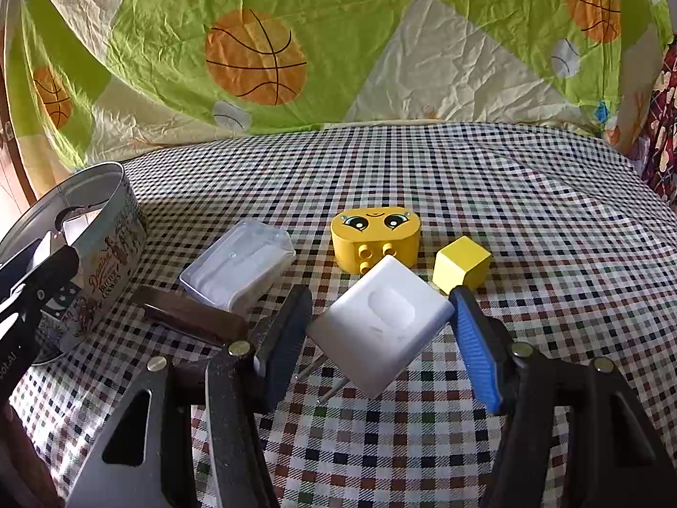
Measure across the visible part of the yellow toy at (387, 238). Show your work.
True size ≈ 5.8 cm
Edge pixels: (333, 243), (419, 236)
Size in the image = √((419 - 333)² + (243 - 236)²) = 86 px
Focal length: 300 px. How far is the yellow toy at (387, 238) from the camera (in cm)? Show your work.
Depth = focal length × true size / size in the image = 300 × 5.8 / 86 = 20.2 cm
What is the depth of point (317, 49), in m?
0.36
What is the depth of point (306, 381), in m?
0.14
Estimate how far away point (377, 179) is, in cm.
31.7
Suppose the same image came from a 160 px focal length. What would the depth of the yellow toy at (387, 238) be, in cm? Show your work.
Depth = focal length × true size / size in the image = 160 × 5.8 / 86 = 10.8 cm
